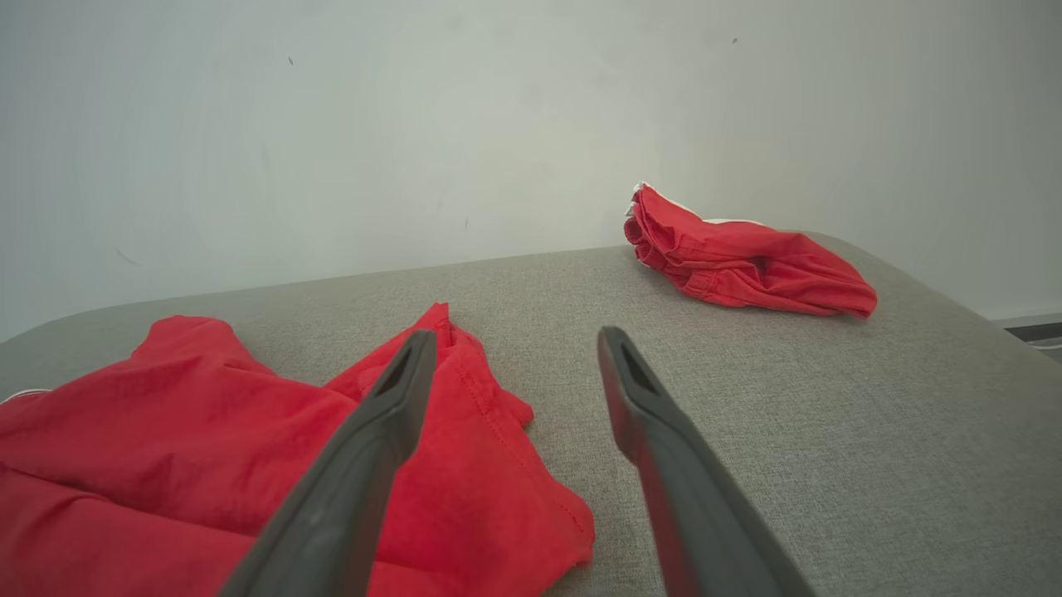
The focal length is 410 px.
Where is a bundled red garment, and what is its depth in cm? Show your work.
Pixel: (739, 264)
Edges: (624, 226), (875, 305)
Apparent size = sqrt((875 - 624)**2 + (305 - 226)**2) = 263 px
Real size ~ 20.4 cm
Distance = focal length * real size / apparent size = 410 * 20.4 / 263 = 31.8 cm
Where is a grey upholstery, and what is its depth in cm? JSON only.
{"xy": [879, 421], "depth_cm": 20.7}
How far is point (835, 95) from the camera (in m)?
0.511
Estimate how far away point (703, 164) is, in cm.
55.7
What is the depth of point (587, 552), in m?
0.160
